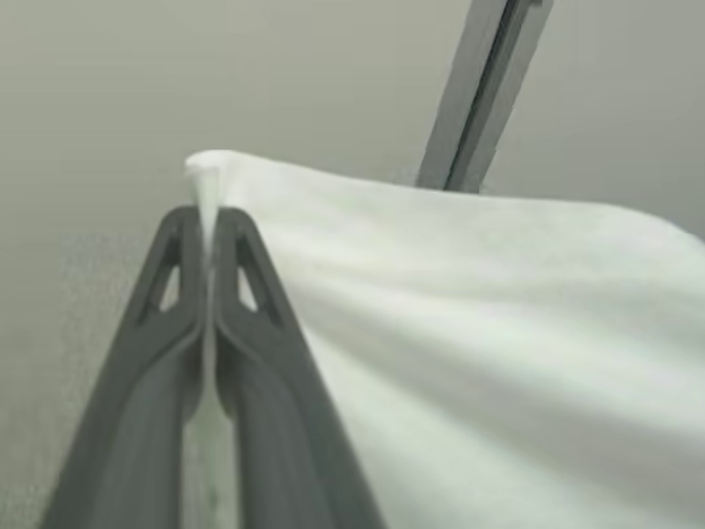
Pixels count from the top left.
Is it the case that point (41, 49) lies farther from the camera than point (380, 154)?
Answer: no
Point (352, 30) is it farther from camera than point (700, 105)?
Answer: no
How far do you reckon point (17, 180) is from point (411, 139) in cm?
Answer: 38.7 cm
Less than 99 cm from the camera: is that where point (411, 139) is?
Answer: yes
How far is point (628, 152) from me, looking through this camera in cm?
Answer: 65.8 cm
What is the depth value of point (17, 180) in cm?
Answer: 58.3 cm
